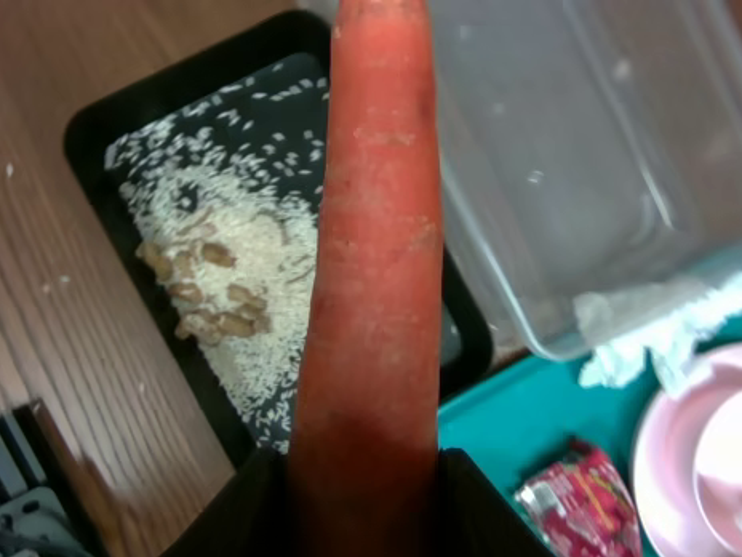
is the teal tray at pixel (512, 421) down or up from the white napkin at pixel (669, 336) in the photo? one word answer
Down

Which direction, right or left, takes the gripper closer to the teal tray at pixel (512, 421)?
Right

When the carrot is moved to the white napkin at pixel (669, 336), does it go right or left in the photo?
Right

